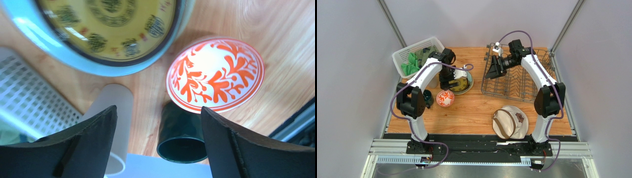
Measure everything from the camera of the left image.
Estimate how far the pale green plate at (44, 41) sits to the left or right of the gripper tips. Give it in meters. left: 0.137 m
How far forward, along the gripper's axis, is the pale green plate at (44, 41) from the tips of the jaws (meters)? 0.083 m
